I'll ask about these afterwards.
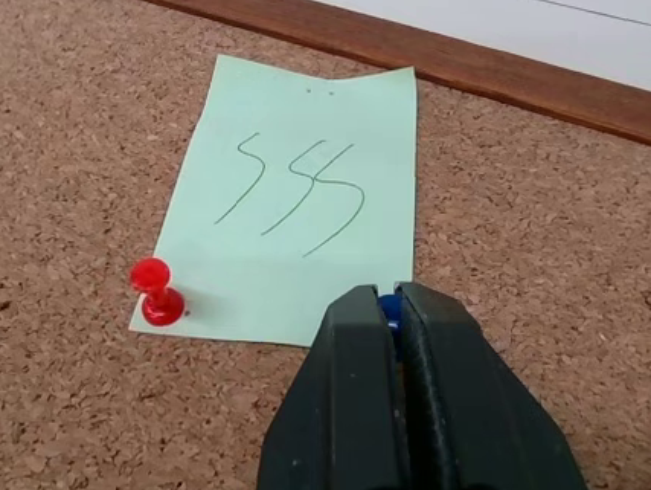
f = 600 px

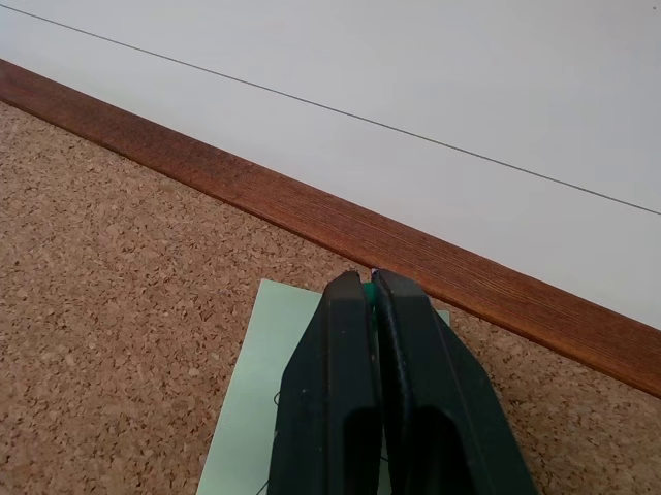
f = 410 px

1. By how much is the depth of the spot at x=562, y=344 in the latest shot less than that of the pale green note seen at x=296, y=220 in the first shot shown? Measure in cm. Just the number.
2.0
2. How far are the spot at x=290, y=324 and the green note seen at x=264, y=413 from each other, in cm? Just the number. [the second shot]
2.3
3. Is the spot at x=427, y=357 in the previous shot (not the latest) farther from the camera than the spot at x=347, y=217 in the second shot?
no
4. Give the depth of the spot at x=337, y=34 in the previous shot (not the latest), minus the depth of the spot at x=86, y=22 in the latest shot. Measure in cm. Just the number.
-5.5
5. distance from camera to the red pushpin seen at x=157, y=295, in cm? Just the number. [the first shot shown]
10.3
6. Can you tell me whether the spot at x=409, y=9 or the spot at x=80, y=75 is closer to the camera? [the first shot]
spot at x=80, y=75
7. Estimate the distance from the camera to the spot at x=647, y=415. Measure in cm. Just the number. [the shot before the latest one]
9.9
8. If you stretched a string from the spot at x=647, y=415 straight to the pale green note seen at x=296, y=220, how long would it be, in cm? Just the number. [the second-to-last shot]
7.2
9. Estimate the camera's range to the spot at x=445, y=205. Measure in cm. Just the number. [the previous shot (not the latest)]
12.7
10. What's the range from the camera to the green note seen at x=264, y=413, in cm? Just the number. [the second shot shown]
9.1
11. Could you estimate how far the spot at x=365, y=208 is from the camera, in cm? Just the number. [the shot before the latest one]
12.5
